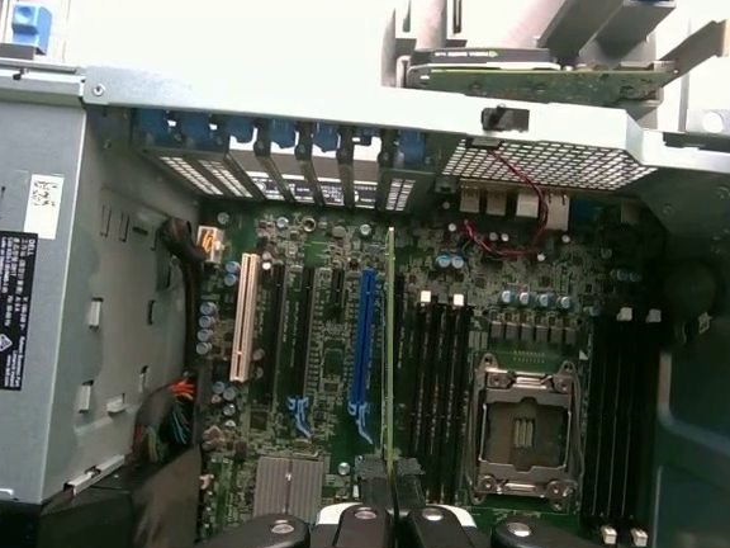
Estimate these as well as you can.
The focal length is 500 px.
Operator: Which is closer to the camera if you compare pixel (549, 502) and pixel (404, 194)?
Robot: pixel (404, 194)
Operator: camera to pixel (567, 235) longer than camera to pixel (12, 329)? (Y/N)
Robot: Y
Operator: What's the depth to pixel (477, 95) in inches?
Robot: 12.8
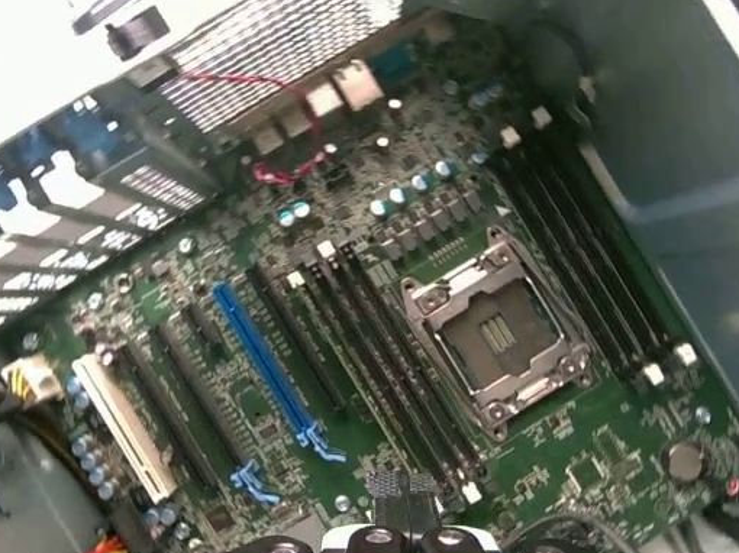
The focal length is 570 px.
Operator: Which is closer to the camera if you compare pixel (307, 510) and pixel (626, 81)?
Robot: pixel (626, 81)
Operator: What's the depth to pixel (184, 161) in inches?
Robot: 10.0
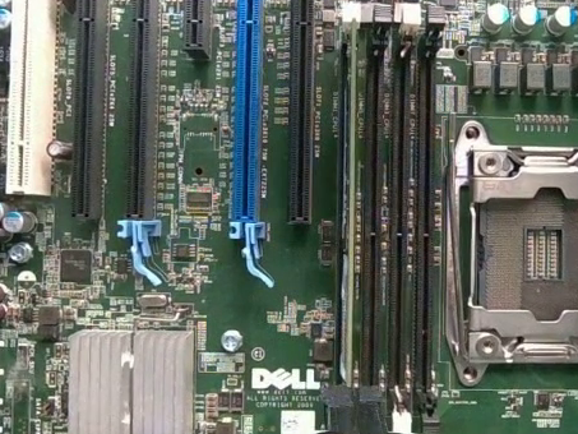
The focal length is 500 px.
Operator: What's the depth to pixel (179, 240) in inches?
Robot: 7.9
